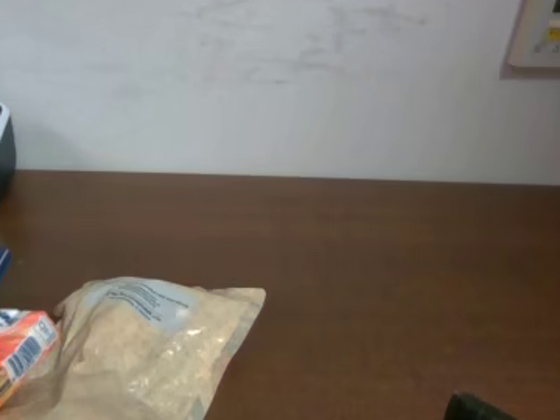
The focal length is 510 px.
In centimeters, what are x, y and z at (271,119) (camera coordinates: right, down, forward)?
(-1.2, -10.8, 61.2)

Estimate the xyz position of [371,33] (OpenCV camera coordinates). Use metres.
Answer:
(0.096, -0.192, 0.581)

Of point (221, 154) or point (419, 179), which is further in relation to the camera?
point (419, 179)

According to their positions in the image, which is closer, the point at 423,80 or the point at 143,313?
the point at 143,313

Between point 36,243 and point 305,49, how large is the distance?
14.01 inches

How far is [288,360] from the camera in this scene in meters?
0.35

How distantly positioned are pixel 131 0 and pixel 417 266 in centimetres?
39.8

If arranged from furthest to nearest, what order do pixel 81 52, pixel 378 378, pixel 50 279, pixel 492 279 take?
pixel 81 52 → pixel 492 279 → pixel 50 279 → pixel 378 378

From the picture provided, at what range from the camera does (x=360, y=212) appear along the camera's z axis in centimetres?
57.3

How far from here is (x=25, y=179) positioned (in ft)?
1.86

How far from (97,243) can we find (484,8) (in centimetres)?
47.4

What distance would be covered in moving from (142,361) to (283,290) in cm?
15.6

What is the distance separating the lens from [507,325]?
41.6cm

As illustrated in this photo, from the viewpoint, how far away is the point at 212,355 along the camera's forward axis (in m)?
0.32

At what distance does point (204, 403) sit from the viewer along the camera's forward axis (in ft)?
0.97

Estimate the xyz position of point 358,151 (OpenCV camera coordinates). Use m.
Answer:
(0.093, -0.071, 0.645)

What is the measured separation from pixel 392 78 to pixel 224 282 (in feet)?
1.07

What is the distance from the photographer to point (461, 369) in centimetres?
36.4

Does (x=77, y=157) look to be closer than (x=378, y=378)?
No

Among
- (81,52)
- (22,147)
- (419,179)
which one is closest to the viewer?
(81,52)

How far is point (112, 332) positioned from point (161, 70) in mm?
358

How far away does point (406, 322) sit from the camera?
0.41 metres

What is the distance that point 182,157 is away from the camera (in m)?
0.62
